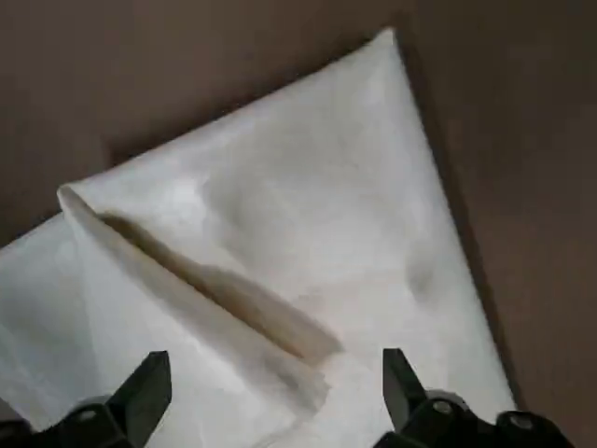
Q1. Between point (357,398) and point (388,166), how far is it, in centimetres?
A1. 15.2 centimetres

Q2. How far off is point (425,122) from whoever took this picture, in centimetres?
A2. Approximately 16.2 centimetres.

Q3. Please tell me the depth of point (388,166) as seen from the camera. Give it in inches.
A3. 6.6 inches or so.

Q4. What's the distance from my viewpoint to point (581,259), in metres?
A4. Estimated at 0.176 metres.

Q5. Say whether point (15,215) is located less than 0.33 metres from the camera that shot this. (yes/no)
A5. yes

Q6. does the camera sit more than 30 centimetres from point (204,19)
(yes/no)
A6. no

